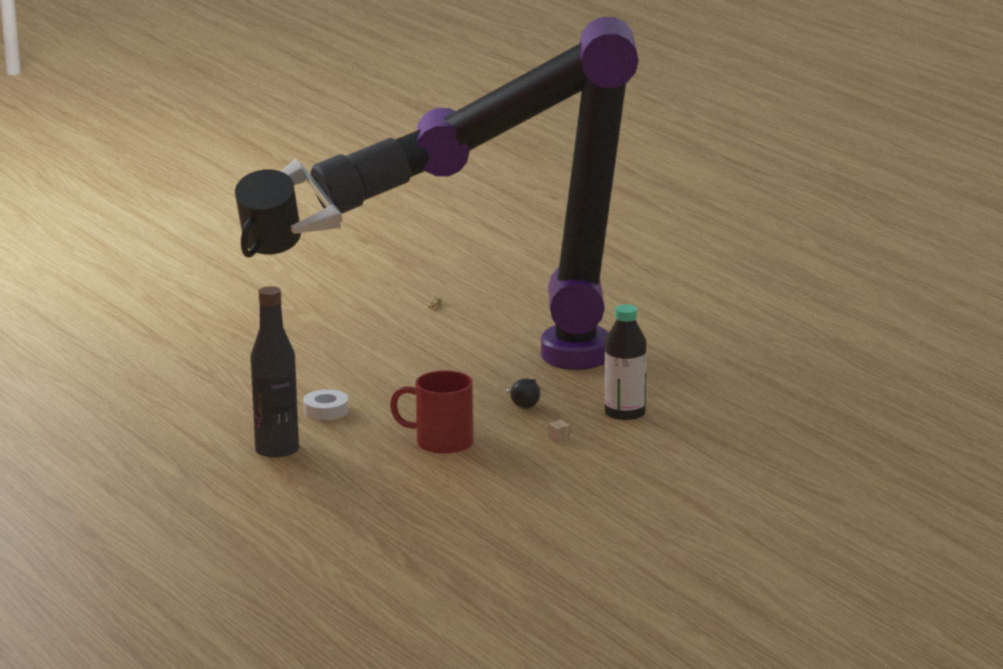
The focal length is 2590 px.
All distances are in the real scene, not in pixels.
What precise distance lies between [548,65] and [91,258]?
939 mm

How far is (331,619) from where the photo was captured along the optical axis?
308.3 cm

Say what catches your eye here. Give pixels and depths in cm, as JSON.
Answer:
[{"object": "mug", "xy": [266, 212], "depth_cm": 364.2}, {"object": "cube", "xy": [559, 431], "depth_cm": 352.0}]

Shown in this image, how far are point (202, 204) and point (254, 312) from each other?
49.9cm

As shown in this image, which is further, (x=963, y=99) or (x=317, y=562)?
(x=963, y=99)

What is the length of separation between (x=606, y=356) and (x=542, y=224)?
0.762 metres

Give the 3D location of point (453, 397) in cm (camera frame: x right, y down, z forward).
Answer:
(-6.4, 8.4, 346.8)

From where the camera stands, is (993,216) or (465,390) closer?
(465,390)

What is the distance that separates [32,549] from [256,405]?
1.257ft

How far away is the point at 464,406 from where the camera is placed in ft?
11.429

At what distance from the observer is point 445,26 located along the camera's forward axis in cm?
538.3

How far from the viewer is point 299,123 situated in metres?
4.804

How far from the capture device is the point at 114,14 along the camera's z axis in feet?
18.001

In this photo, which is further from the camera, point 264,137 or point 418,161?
point 264,137

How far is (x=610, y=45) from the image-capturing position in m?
3.567

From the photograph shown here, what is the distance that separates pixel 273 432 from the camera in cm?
347.7

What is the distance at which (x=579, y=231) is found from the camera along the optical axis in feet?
12.101

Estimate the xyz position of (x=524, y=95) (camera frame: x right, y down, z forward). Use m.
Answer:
(0.033, -0.337, 3.663)
